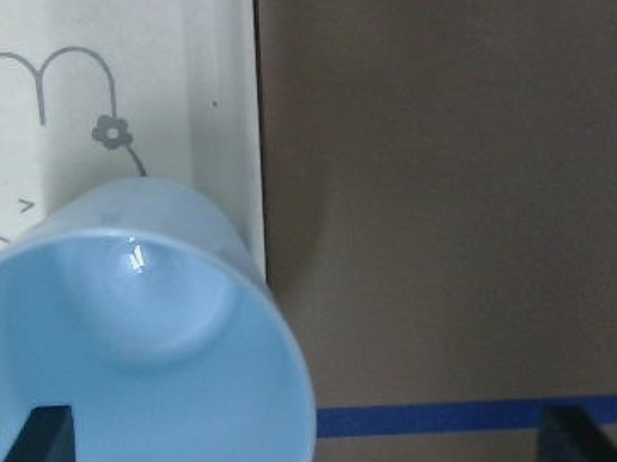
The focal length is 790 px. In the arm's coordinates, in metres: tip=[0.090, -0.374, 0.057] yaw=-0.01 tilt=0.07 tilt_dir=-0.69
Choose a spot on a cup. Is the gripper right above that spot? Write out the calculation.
Cup: at (104, 396)
Spot straight below the gripper: (314, 425)
Gap right in the picture ≈ -0.050 m
Gap up in the picture ≈ -0.014 m (measured in the arm's xy plane; from this camera angle, the point appears above the landing spot)
Picture right, in the arm's axes = (cos(yaw), sin(yaw)) = (cos(-0.01), sin(-0.01)) = (1.000, -0.010)
Picture up, in the arm's axes = (-sin(yaw), cos(yaw)) = (0.010, 1.000)
Move = gap right * picture right + gap up * picture up = -0.050 * (1.000, -0.010) + (-0.014) * (0.010, 1.000) = (-0.050, -0.013) m
New position = tip + move = (0.090, -0.374) + (-0.050, -0.013) = (0.040, -0.387) m
Distance to move = sqrt((-0.050)^2 + (-0.013)^2) = 0.052 m
Lined up (within 0.02 m)? 0.052 >= 0.02, so no
